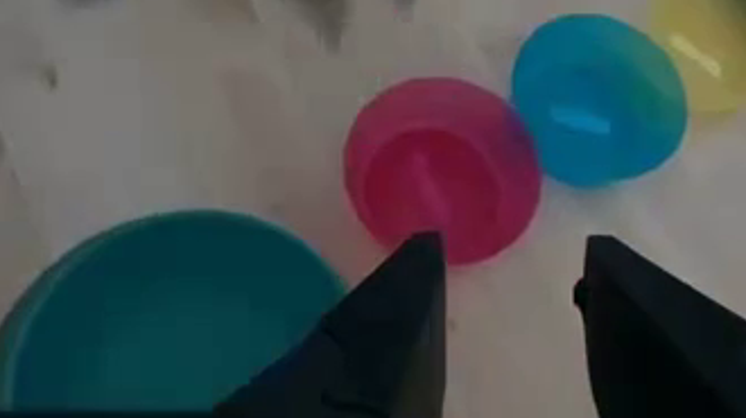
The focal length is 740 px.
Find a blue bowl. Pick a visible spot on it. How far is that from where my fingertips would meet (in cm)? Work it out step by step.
Where the fingertips would meet: pixel (505, 267), depth ≈ 10.9 cm
Blue bowl: pixel (597, 93), depth ≈ 51.1 cm
Ahead = object depth - fingertip depth = 51.1 - 10.9 = 40.2 cm
Right of the fingertips ≈ 10.3 cm
Down from the fingertips ≈ -5.2 cm
Straight-line distance = sqrt(ahead^2 + right^2 + down^2) = sqrt(40.2^2 + 10.3^2 + (-5.2)^2) = 41.8 cm
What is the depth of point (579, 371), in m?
0.443
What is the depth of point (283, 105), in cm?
47.5
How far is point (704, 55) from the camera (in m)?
0.552
